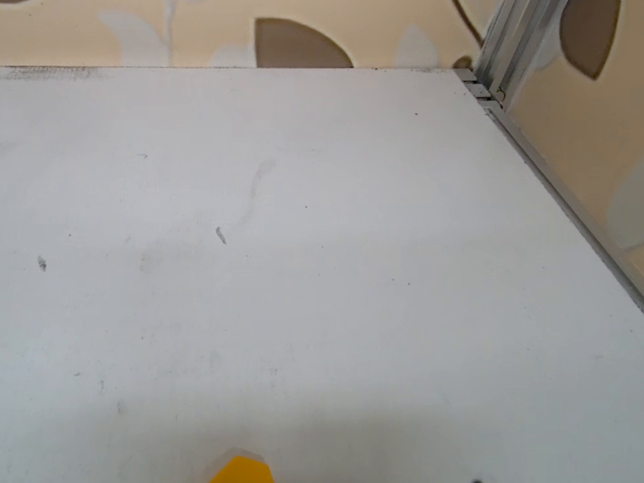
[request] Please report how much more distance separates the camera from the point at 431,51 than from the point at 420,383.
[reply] 27.5 cm
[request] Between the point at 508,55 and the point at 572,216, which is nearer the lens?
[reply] The point at 572,216
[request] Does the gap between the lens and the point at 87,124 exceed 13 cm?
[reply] Yes
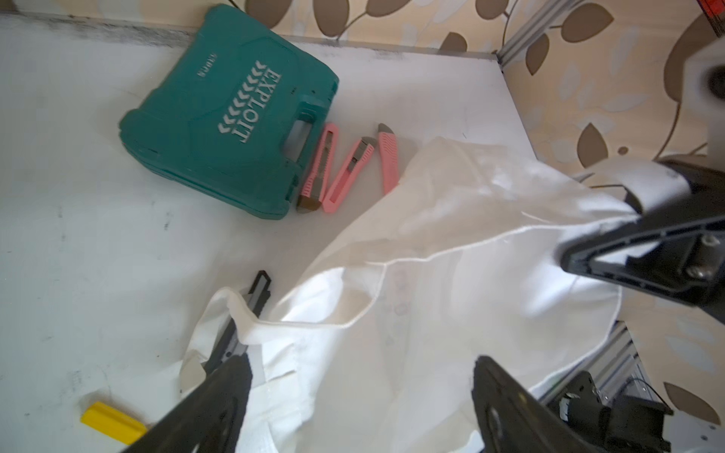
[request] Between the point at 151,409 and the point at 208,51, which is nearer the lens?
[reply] The point at 151,409
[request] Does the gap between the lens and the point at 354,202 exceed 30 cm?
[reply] Yes
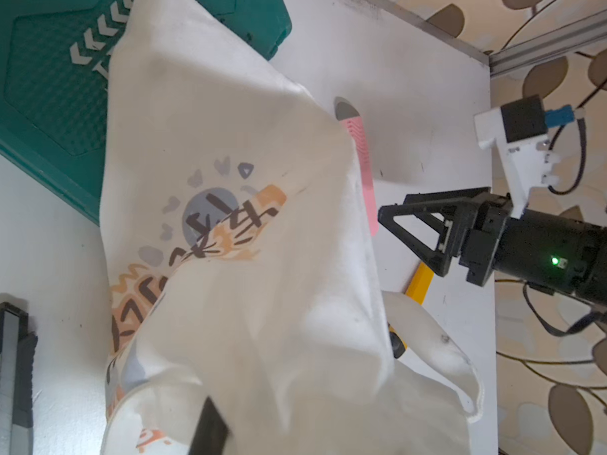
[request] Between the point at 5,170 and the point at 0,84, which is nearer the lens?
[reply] The point at 0,84
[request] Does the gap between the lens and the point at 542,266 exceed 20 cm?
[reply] Yes
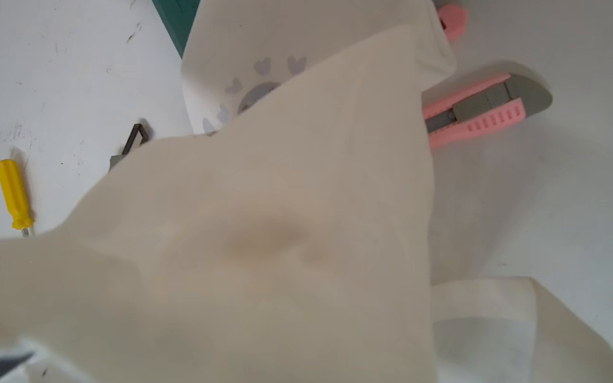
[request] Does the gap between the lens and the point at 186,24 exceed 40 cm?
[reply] No
